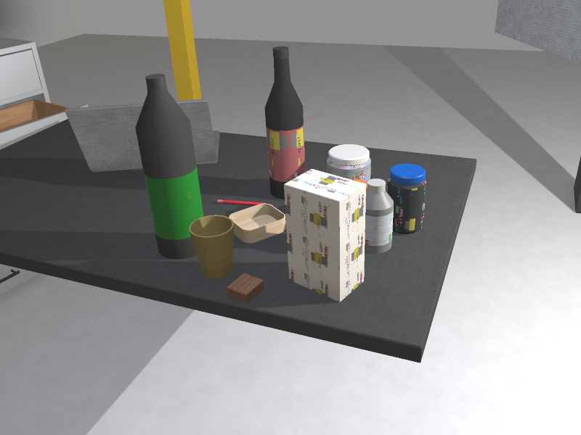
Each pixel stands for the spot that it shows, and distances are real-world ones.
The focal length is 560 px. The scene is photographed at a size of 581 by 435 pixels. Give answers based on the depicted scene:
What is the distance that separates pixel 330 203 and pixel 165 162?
0.935 feet

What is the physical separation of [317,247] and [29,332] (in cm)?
133.3

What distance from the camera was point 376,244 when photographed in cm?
95.8

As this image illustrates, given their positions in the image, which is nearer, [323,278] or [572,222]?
[323,278]

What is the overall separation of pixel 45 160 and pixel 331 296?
920 millimetres

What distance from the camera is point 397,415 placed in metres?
1.428

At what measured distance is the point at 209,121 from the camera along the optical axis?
1.242m

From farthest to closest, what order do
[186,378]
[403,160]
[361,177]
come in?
[186,378]
[403,160]
[361,177]

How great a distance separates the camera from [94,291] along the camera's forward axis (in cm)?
196.8

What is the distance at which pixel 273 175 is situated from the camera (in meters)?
1.151

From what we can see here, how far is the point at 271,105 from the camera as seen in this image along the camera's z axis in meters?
1.080

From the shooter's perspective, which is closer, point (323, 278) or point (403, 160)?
point (323, 278)

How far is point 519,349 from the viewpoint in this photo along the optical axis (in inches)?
63.75

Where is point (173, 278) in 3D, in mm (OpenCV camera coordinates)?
(-195, 102, 927)

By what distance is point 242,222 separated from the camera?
107.9 cm

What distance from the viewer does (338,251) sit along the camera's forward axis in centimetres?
80.8

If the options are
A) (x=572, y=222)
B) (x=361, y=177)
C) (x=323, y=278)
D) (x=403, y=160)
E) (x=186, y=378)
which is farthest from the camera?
(x=572, y=222)

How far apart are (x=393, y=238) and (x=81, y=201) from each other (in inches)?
26.29

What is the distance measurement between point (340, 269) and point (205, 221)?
25.0cm

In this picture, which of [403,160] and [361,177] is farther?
[403,160]

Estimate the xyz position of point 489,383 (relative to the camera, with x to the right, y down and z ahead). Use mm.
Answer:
(539, 450, 1508)

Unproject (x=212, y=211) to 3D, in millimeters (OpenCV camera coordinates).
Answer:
(-158, -13, 1131)

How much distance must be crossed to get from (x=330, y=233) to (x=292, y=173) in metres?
0.356
